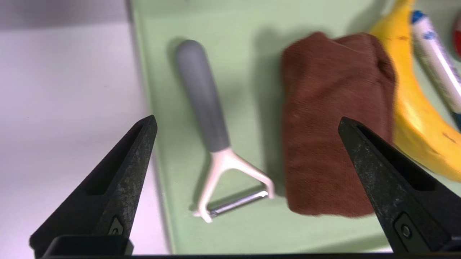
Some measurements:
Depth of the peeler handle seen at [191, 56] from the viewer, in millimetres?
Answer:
165 mm
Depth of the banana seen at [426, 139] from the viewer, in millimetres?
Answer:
183 mm
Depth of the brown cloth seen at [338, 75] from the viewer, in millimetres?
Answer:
146 mm
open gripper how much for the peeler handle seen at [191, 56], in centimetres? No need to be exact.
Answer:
2 cm
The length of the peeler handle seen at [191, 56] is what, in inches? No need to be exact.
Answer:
3 in
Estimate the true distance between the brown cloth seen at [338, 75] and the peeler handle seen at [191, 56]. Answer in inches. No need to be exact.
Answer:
4 in
